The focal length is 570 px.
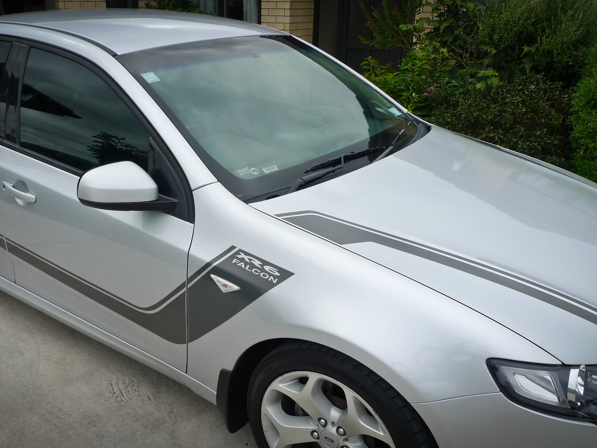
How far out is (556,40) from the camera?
4.86 m

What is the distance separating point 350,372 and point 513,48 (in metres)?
4.32

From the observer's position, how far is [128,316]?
90.7 inches

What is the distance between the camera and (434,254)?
1809 millimetres

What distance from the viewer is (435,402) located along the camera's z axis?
1.60 meters

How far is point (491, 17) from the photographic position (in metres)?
4.99

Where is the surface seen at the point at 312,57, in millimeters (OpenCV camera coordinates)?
(75, -885, 3039)

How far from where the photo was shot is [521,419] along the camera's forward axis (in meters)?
1.56

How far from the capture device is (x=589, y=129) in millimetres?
4262

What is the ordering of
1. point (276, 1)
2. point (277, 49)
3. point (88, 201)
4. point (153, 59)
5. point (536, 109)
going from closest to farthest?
point (88, 201) < point (153, 59) < point (277, 49) < point (536, 109) < point (276, 1)

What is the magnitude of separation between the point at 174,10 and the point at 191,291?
21.3 feet

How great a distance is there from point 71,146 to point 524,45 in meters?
4.13

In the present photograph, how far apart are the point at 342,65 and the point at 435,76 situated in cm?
239

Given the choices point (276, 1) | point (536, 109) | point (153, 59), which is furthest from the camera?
point (276, 1)

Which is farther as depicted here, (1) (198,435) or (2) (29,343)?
(2) (29,343)

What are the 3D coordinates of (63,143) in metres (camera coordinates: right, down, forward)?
(-1.00, -0.34, 2.40)

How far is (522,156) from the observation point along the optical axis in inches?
115

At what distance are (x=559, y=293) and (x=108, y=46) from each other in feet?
6.34

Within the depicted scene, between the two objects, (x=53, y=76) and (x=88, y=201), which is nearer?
(x=88, y=201)

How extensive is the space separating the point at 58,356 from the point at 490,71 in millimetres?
3935

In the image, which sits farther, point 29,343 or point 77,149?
point 29,343

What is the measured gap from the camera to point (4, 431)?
241cm

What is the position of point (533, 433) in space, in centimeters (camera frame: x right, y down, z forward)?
(63, 56, 156)
